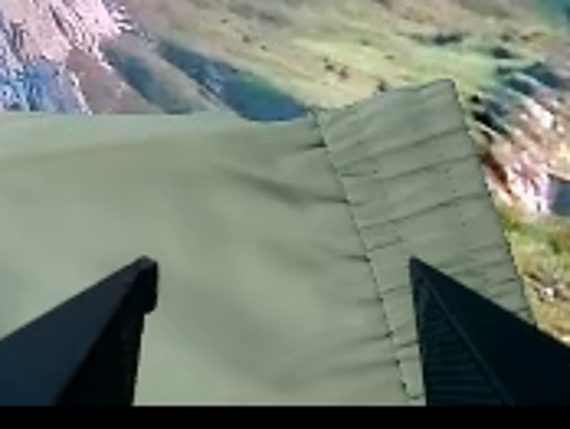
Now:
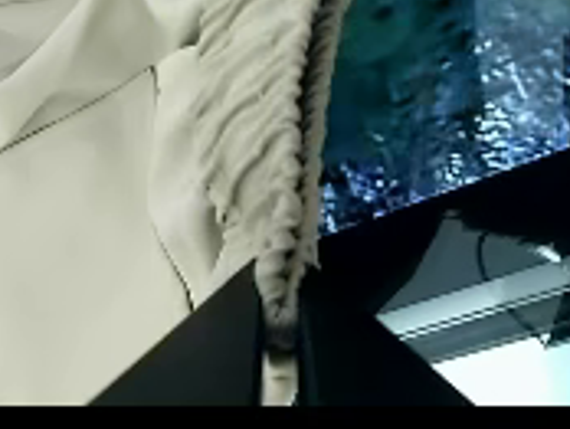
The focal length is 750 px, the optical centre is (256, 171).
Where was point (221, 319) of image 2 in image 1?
on the gripper
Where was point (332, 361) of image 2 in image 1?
on the gripper
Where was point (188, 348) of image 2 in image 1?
on the gripper
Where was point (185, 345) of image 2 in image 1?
on the gripper
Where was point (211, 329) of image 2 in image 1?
on the gripper
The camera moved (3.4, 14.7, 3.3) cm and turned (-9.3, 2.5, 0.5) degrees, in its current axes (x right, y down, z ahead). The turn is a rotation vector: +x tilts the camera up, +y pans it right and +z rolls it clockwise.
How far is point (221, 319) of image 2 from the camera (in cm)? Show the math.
In image 1: it moves with the camera, so can't triangulate
Depth by eye ≈ 13.0 cm
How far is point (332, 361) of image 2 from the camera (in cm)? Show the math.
In image 1: it moves with the camera, so can't triangulate
Depth by eye ≈ 11.6 cm
